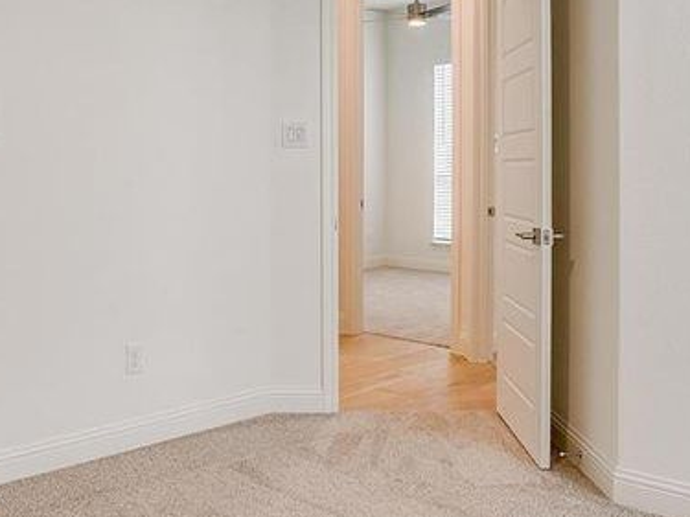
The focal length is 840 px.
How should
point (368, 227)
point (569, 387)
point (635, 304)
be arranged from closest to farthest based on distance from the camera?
point (635, 304), point (569, 387), point (368, 227)

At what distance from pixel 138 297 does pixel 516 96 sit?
5.54 feet

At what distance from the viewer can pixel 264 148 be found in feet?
12.0

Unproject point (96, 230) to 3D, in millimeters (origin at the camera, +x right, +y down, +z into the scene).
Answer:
(-941, -108, 3095)

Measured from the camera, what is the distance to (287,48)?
11.9 ft

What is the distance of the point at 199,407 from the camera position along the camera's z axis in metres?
3.53

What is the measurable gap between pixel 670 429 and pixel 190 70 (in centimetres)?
217

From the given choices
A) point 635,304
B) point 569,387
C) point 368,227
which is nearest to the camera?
point 635,304

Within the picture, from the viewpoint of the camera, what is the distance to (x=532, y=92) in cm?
306

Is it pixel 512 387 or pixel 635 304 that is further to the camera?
pixel 512 387

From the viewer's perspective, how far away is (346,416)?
12.4 feet

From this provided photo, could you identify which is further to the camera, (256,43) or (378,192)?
(378,192)

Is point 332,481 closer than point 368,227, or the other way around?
point 332,481

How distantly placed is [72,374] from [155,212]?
0.69m

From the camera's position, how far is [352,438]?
11.4 feet

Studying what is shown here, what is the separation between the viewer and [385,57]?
893cm

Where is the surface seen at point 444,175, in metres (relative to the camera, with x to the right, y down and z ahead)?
(1.00, -0.88, 8.68)

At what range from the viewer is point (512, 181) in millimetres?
3431

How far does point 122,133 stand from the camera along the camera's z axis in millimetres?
3134

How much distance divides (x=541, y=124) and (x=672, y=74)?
490 mm

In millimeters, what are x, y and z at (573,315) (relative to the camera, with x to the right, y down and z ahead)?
(846, 199, 3276)

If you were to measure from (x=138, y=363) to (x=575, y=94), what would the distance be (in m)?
1.96

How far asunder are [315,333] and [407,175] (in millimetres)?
5368
